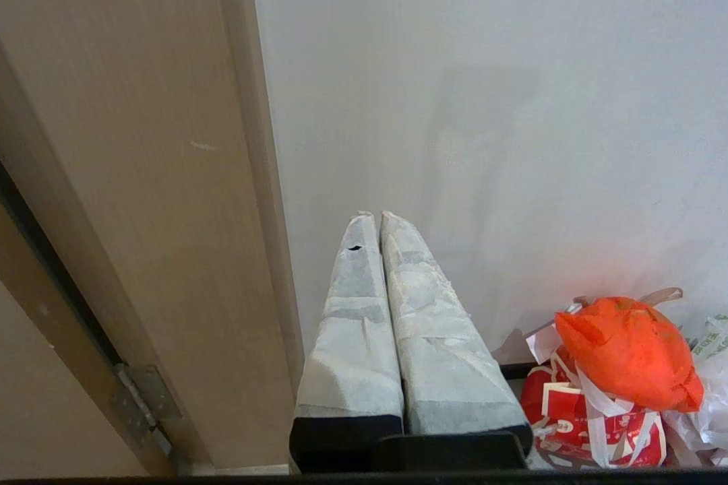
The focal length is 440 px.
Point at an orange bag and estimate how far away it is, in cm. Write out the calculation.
Location: (624, 342)
Edges: (616, 297), (640, 405)
Size in pixels = sqrt((640 - 616)^2 + (405 - 297)^2) = 111 px
Real size: about 19.0 cm
Depth = focal length * real size / size in pixels = 440 * 19.0 / 111 = 75.3 cm
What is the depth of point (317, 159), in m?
0.61
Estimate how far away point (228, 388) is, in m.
0.67
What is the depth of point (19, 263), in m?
0.45
